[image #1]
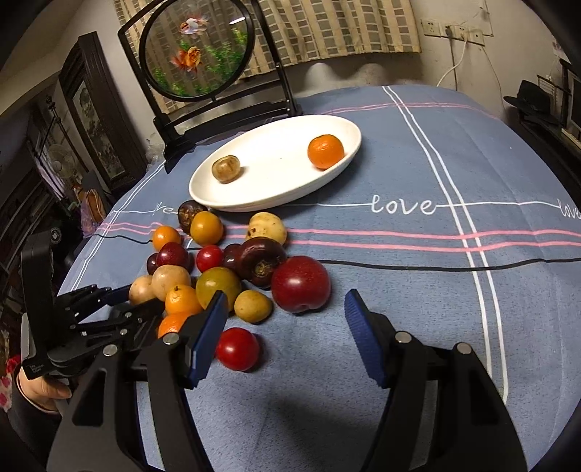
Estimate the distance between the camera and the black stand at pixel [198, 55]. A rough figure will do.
340 millimeters
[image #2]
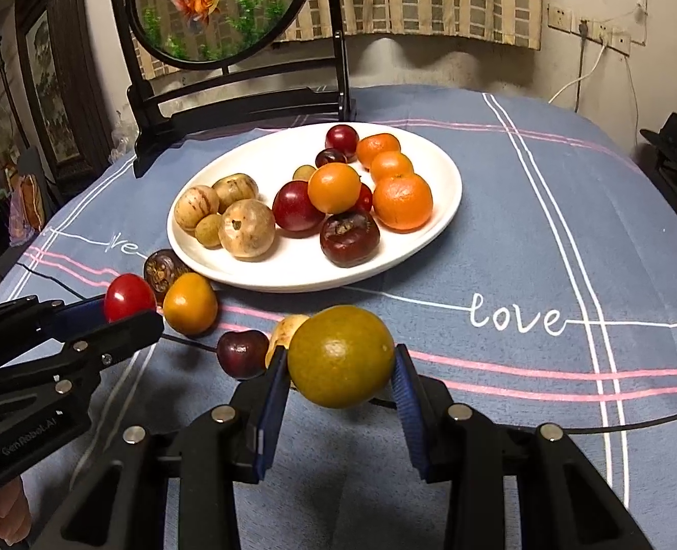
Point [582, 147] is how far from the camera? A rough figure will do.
293 millimeters
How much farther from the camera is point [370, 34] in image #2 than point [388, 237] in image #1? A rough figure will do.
592 millimeters
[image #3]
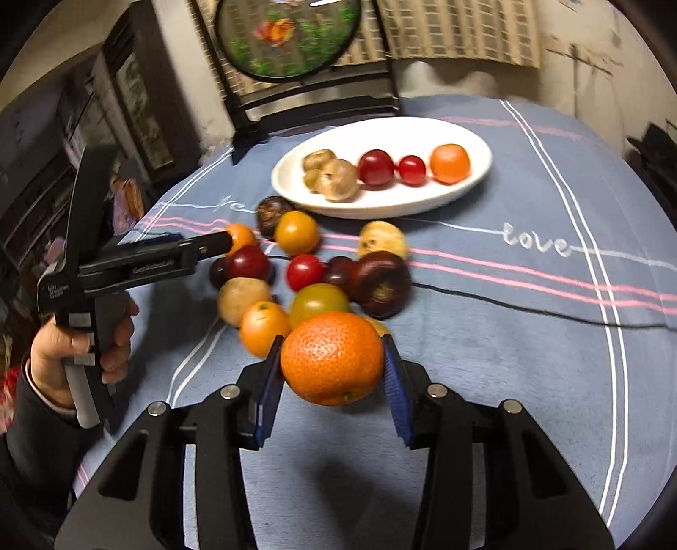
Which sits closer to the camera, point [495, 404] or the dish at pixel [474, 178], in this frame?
point [495, 404]
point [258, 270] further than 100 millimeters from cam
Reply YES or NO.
YES
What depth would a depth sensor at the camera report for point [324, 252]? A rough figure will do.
225 millimeters
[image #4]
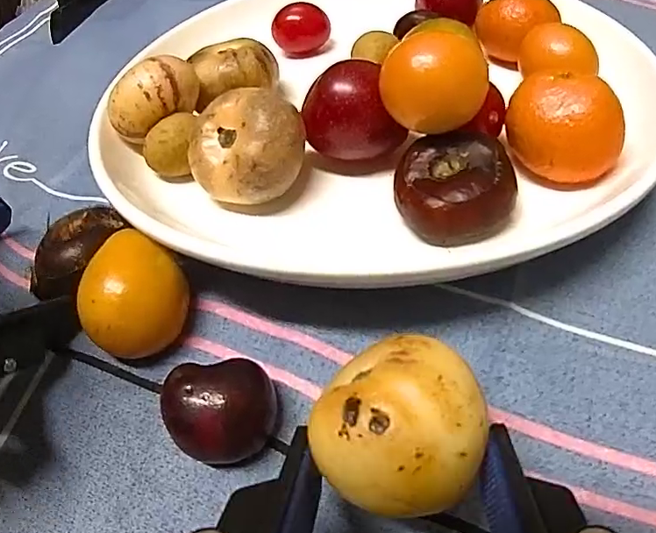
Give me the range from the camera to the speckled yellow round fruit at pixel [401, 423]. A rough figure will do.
96 millimeters
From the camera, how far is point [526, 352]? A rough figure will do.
151 millimeters
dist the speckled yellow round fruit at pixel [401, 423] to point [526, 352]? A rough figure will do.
72 millimeters
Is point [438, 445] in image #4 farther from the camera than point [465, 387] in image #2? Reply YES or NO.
NO
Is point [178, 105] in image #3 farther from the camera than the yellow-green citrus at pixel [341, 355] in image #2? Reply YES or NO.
YES
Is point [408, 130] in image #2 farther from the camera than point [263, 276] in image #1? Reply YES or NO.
YES
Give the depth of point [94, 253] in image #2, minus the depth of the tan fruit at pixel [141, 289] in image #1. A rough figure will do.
87 millimeters
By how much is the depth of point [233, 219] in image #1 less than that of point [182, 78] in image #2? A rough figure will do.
715 millimeters
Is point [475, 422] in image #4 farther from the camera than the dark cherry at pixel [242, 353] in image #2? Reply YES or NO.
NO
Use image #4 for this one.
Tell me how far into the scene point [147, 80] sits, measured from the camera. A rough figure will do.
200 millimeters
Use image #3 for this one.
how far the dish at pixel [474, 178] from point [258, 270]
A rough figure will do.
198 millimeters
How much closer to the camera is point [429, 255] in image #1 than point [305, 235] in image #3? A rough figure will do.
62 millimeters
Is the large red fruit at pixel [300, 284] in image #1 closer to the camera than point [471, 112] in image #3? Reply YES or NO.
YES
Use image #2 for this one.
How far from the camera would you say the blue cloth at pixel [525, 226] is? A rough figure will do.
220 millimeters
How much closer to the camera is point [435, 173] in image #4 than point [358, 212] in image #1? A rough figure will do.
34 millimeters
